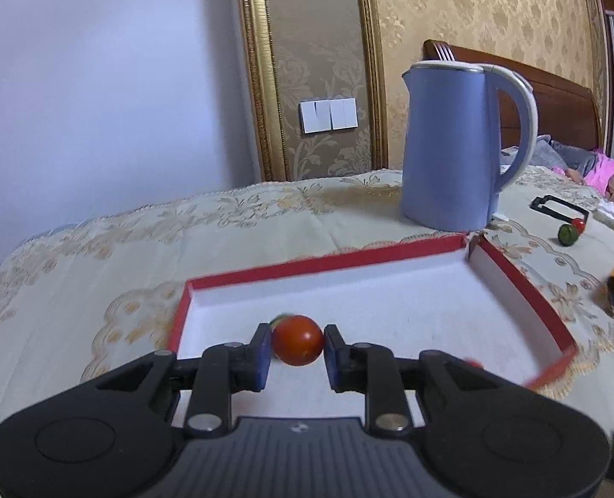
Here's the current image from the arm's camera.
Straight-line distance, the red tomato at (297, 340) to point (315, 294): 183 millimeters.
The distance from the camera to point (346, 339) is 265 millimeters.
Of the two, the red tomato at (297, 340) and point (326, 76), the farther is point (326, 76).
The estimated depth of point (471, 37) from the camera is 961 millimeters.
Measured in 3D, the distance from point (346, 339) to point (339, 12) is 894 millimeters.
